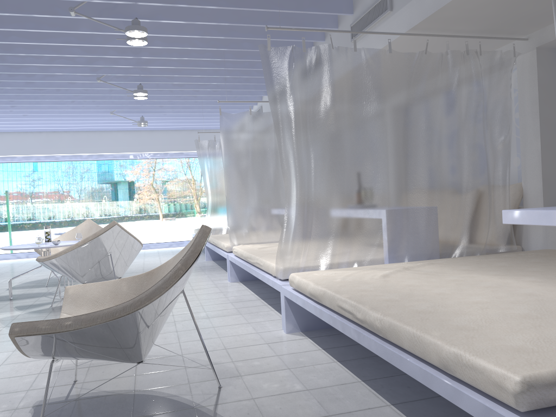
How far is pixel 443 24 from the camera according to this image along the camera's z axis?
10.8ft

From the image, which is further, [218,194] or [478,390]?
[218,194]

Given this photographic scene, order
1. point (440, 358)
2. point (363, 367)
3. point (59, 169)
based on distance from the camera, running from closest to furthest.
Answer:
point (440, 358)
point (363, 367)
point (59, 169)

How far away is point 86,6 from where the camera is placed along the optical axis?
398cm

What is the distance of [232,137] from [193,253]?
3357 mm

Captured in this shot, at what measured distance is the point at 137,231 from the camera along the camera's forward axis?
454 inches

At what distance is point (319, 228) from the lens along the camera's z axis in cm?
321

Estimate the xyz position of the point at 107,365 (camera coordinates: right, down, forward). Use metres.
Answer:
(-0.94, 0.86, 2.64)

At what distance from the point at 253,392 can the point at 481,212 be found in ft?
7.31

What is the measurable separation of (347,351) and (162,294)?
1242 millimetres

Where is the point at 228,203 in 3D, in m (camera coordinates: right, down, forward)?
(-0.54, -0.05, 5.27)

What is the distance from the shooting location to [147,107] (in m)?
7.83

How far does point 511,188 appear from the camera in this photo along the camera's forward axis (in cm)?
382

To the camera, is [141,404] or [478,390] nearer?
[478,390]

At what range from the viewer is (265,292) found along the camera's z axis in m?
4.50

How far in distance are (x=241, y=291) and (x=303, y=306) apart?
2.05 metres

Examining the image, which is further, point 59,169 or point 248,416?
point 59,169

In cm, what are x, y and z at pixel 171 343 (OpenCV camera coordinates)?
(-66, 84, 299)

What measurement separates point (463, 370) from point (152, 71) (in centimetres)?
535

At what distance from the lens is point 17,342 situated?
1699 mm

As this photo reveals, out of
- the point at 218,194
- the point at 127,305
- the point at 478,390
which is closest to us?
the point at 478,390

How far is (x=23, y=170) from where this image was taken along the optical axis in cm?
1089

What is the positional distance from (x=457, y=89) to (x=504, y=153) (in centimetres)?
62
